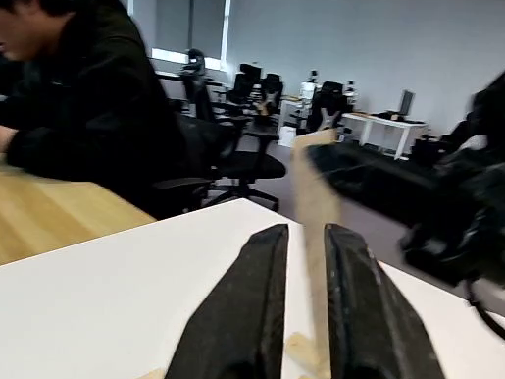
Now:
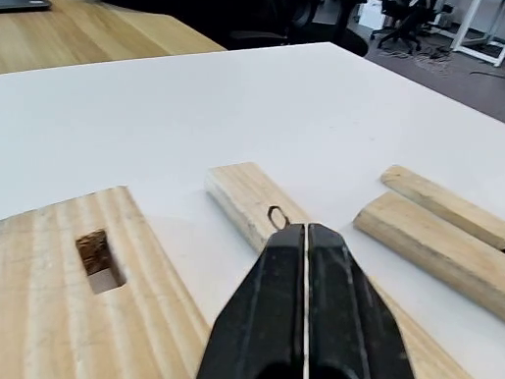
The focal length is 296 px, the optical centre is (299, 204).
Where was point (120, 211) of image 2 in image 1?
out of view
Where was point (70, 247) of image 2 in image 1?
out of view
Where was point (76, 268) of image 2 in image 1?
out of view
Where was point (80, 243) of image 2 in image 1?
out of view
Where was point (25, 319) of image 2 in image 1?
out of view
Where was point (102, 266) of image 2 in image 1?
out of view
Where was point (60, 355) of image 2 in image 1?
out of view
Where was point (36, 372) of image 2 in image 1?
out of view
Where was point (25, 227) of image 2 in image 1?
out of view
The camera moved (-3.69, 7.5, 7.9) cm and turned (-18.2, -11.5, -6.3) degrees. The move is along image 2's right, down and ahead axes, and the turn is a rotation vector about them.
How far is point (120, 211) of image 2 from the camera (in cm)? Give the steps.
Same point in image 1: out of view, so can't triangulate
Depth by eye ≈ 16.5 cm
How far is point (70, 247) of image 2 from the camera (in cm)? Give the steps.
Same point in image 1: out of view, so can't triangulate
Depth by eye ≈ 14.4 cm
